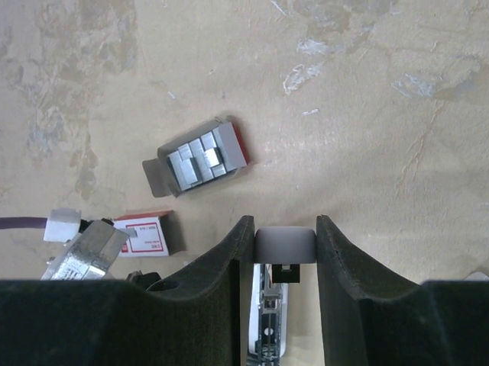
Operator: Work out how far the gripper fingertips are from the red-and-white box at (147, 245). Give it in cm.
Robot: about 20.1 cm
